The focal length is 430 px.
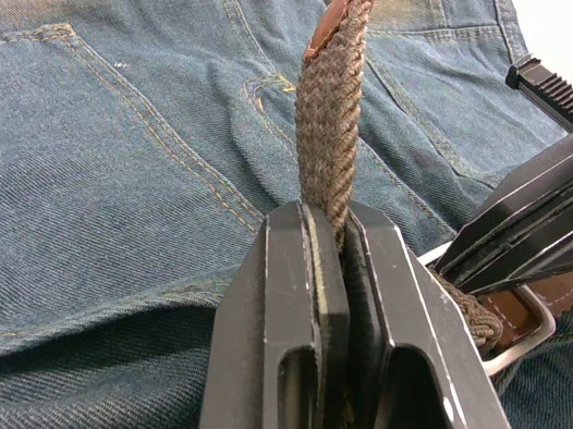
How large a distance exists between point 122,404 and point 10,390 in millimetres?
28

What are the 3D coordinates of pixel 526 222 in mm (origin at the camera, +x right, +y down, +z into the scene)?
(77, 3, 136)

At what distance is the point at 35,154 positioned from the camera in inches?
6.46

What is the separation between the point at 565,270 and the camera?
5.30 inches

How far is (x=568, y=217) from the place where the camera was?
0.132 m

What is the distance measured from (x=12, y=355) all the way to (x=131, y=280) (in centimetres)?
4.0

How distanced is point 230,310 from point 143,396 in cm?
5.5

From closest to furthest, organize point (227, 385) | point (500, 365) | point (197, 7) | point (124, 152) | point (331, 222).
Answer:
point (227, 385)
point (331, 222)
point (500, 365)
point (124, 152)
point (197, 7)

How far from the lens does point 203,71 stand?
23.5cm

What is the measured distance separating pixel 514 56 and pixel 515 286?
1.008 ft

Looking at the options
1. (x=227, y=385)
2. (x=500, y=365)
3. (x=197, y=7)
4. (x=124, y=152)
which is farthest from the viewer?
(x=197, y=7)

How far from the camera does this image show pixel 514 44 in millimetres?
371

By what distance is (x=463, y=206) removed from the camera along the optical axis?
207 millimetres

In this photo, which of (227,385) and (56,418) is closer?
(227,385)

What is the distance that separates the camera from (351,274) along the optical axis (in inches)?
2.75

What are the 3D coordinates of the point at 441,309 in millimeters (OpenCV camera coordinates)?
(23, 14, 63)

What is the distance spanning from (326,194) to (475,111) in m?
0.254

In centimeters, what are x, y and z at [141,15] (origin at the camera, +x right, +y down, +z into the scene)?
(-8.4, -11.5, 24.7)

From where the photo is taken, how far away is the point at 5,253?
0.137 metres

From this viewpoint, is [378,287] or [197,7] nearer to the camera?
[378,287]

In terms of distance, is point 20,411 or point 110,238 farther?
point 110,238

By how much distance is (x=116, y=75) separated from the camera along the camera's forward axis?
214 millimetres

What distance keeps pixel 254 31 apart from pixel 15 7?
130 mm
